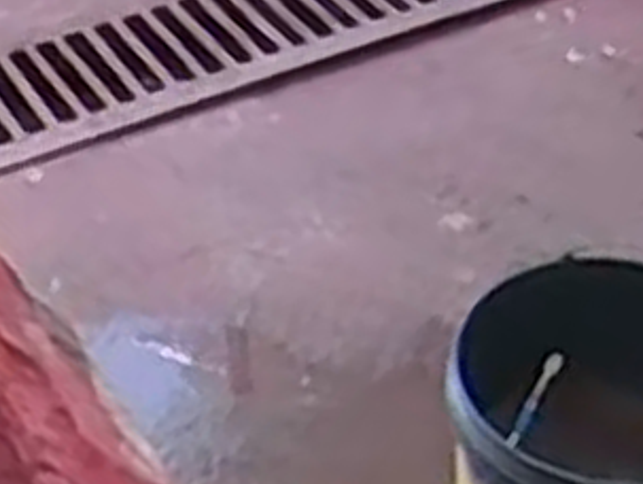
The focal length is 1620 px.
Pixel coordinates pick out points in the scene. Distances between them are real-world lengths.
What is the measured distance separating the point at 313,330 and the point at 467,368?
52.4 cm

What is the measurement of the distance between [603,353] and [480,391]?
0.456 feet

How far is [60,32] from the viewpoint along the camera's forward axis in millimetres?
2740

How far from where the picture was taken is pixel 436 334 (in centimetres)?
209.5

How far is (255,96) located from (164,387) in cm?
63.7

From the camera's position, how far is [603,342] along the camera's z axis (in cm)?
165.6

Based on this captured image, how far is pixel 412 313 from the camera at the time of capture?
2092mm

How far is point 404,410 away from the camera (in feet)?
6.838

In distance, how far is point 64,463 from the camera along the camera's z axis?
3.256 feet

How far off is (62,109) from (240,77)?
10.74 inches

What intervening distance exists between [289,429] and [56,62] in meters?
0.781

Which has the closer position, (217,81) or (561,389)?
(561,389)

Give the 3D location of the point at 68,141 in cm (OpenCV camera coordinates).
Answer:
(-37.1, -14.8, 239.7)

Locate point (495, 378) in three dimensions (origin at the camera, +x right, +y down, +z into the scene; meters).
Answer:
(0.175, 0.138, 1.624)

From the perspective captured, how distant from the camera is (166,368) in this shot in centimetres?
197.0

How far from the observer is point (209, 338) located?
213.4 cm

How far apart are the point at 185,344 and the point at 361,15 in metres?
0.799

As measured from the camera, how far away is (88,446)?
1028 mm

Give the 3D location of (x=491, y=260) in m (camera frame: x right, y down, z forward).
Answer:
(0.228, 0.024, 2.167)
